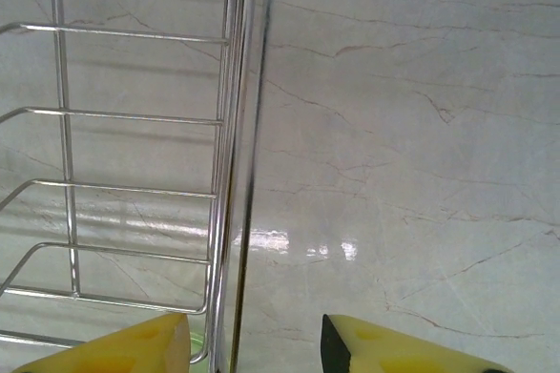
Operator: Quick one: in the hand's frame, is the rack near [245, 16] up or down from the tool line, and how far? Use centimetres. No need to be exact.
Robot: Move 7 centimetres up.
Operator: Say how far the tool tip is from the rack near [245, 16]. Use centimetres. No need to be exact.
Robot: 13 centimetres from the fingertips.
